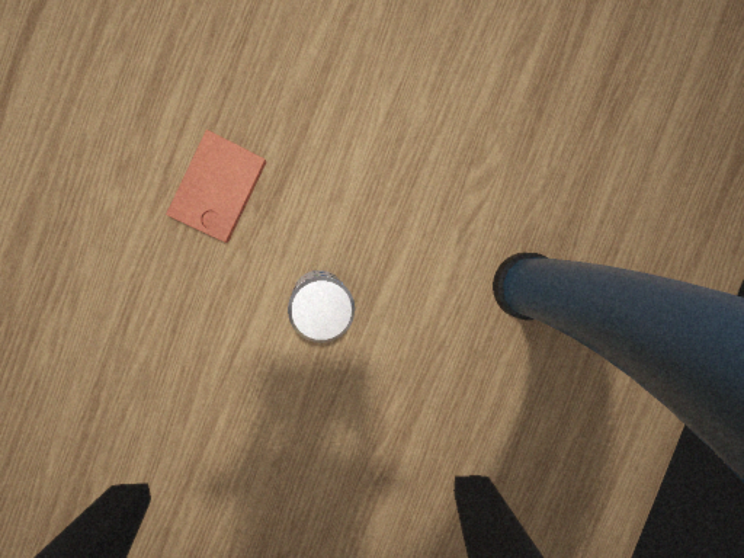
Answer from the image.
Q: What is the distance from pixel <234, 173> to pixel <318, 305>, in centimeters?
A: 19.7
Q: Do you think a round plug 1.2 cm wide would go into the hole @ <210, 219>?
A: yes
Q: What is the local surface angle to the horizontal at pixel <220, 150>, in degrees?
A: 0
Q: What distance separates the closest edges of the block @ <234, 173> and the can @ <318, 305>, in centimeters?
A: 9.4
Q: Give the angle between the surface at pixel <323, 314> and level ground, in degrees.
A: 0
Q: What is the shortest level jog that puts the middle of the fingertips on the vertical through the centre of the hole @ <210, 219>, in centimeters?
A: 13.5
